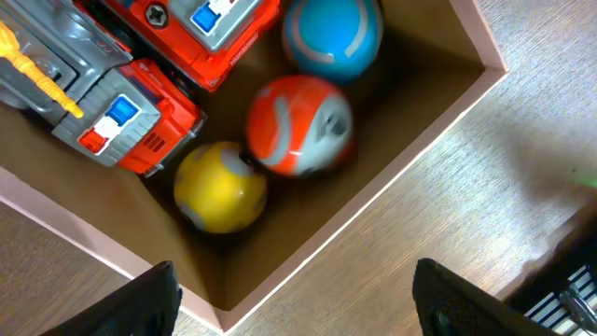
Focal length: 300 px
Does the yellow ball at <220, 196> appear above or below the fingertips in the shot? above
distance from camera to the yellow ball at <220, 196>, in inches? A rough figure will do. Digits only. 7
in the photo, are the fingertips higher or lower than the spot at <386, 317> higher
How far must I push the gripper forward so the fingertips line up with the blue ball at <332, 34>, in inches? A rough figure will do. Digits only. 4
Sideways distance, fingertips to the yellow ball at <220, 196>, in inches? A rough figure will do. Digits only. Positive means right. -2
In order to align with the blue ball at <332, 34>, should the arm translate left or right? right
